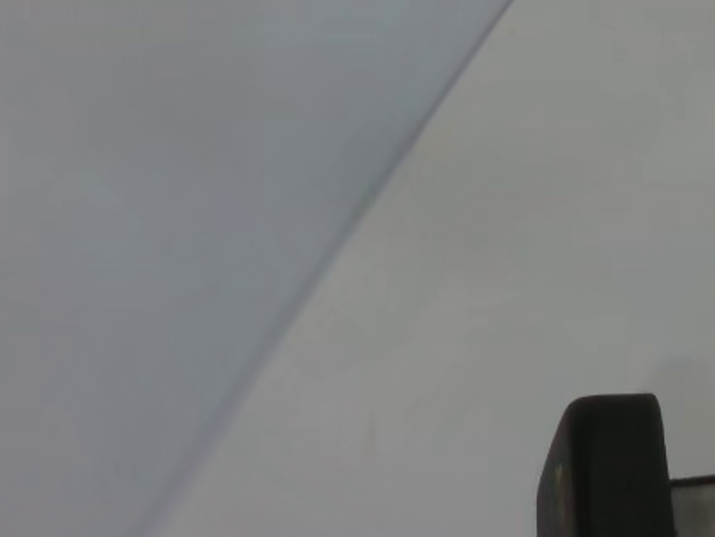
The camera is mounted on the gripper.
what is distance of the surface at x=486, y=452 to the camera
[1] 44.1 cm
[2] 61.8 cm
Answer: [1] 44.1 cm
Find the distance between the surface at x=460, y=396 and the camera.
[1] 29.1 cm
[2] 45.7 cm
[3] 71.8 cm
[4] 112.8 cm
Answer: [2] 45.7 cm
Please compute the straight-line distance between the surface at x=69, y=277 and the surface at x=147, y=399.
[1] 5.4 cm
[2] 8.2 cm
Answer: [2] 8.2 cm
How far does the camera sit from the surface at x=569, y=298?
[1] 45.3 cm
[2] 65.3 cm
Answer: [1] 45.3 cm
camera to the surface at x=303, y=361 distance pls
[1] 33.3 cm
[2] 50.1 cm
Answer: [2] 50.1 cm
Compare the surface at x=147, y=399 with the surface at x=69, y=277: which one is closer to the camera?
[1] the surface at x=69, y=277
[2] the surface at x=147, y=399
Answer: [1] the surface at x=69, y=277
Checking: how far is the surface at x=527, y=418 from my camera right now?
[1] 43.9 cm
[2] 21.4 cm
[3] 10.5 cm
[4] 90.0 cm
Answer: [1] 43.9 cm
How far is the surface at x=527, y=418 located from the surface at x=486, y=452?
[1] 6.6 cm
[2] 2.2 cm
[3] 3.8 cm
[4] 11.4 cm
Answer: [2] 2.2 cm
